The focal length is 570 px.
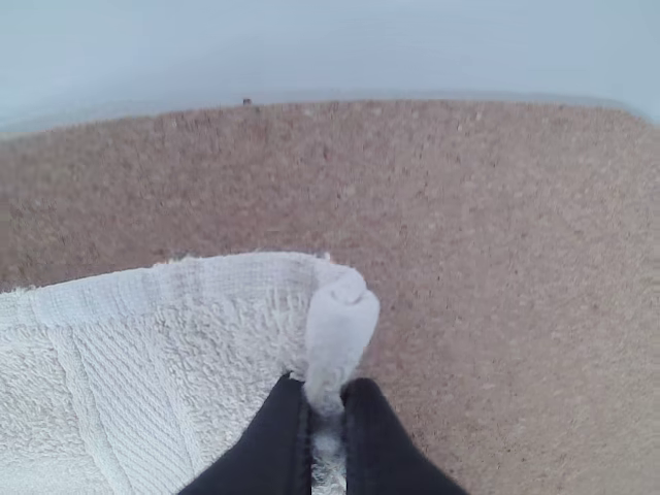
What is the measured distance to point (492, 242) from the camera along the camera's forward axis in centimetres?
14.8

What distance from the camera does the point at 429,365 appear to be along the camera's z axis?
15.0 cm

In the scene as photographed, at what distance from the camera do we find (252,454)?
62 millimetres

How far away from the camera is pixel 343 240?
147mm

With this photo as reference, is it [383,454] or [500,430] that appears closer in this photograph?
[383,454]

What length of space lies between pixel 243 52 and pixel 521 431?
0.13 metres

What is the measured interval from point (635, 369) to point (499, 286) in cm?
5.7

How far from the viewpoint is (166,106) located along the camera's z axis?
0.474 ft

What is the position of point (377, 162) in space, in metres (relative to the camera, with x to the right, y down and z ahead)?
(0.011, -0.025, 0.146)

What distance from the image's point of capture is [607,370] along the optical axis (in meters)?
0.15

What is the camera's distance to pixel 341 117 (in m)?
0.14

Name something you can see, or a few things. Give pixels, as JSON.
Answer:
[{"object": "towel", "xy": [207, 341]}]

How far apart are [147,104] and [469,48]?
9.1 centimetres

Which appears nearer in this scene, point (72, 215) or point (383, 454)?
point (383, 454)

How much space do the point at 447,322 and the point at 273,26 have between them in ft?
0.31

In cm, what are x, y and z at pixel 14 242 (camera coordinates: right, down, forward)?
(-9.7, -0.5, 14.5)

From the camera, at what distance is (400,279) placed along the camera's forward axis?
148 mm
